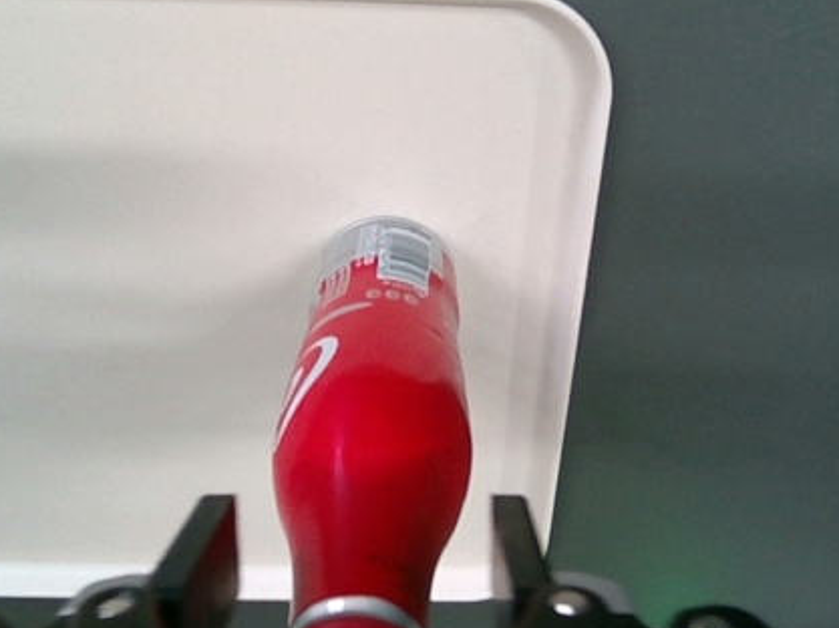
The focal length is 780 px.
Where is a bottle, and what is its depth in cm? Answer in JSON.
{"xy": [373, 461], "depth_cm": 15.6}
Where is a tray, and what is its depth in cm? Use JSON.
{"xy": [51, 200], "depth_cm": 28.2}
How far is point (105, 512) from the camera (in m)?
0.338
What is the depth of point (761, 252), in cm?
29.3
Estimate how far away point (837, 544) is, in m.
0.352
